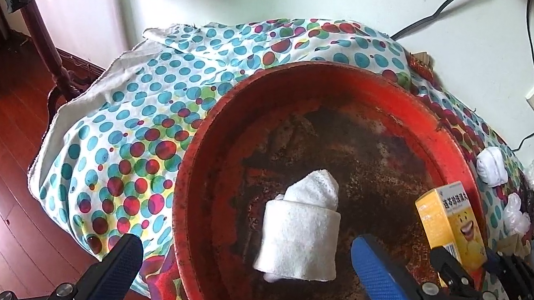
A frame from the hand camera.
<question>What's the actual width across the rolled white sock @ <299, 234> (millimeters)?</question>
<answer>Maybe 52 mm.</answer>
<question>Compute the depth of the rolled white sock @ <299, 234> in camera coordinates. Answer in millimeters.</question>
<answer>About 150 mm.</answer>
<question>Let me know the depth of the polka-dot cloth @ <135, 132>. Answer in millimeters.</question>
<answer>335 mm from the camera.</answer>
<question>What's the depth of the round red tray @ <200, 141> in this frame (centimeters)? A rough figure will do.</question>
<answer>That's 18 cm.</answer>
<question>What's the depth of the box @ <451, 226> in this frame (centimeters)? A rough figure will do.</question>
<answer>18 cm, roughly.</answer>
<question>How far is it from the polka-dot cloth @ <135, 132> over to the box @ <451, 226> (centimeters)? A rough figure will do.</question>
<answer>Looks like 41 cm.</answer>
